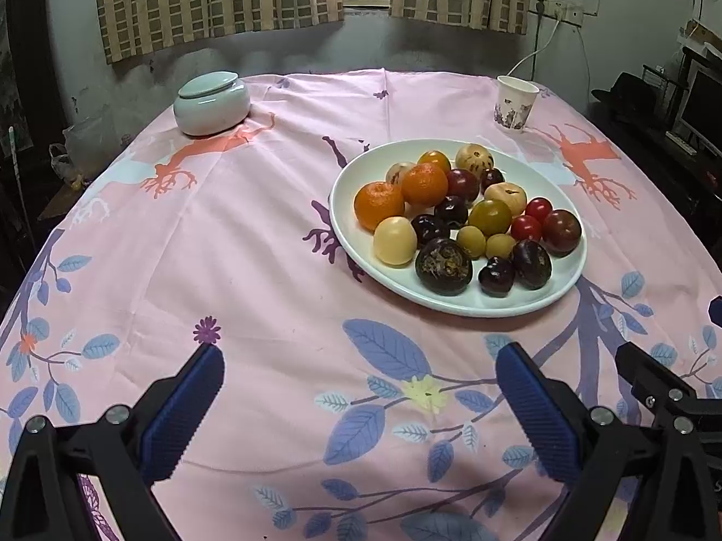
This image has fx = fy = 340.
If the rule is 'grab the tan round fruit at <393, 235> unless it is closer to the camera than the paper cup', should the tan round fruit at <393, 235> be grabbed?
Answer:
no
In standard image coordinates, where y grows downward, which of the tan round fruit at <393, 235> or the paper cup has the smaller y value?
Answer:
the paper cup
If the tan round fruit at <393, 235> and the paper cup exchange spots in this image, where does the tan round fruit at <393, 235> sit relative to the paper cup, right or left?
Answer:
right
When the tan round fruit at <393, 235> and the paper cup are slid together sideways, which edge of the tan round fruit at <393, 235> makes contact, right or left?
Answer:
right
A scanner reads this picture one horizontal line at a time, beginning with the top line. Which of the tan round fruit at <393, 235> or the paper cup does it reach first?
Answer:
the paper cup
